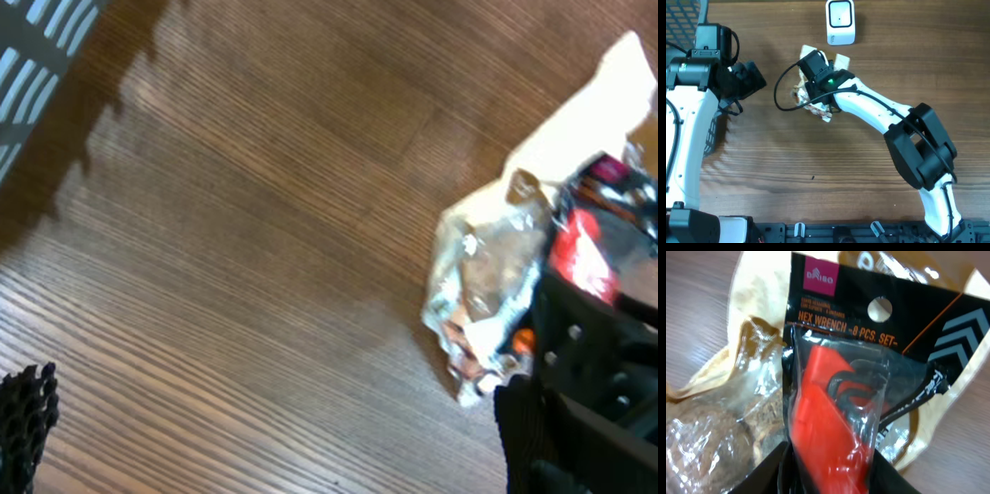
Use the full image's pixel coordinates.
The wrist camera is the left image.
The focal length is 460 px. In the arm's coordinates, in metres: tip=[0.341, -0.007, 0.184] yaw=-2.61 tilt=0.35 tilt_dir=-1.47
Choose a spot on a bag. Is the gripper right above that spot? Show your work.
Bag: pixel (478, 302)
Spot straight below the gripper: (222, 249)
Error right in the picture: about 0.157 m
Error up in the picture: about -0.032 m
Picture right, in the arm's axes = (cos(yaw), sin(yaw)) = (cos(-2.61), sin(-2.61)) = (-0.862, -0.507)
Picture up, in the arm's axes = (-sin(yaw), cos(yaw)) = (0.507, -0.862)
Move = error right * picture right + error up * picture up = 0.157 * (-0.862, -0.507) + (-0.032) * (0.507, -0.862) = (-0.152, -0.052) m
Target = tip + move = (0.341, -0.007) + (-0.152, -0.052) = (0.189, -0.059) m
Length of the move = sqrt((-0.152)^2 + (-0.052)^2) = 0.161 m
Lined up (within 0.02 m)? 0.161 >= 0.02, so no
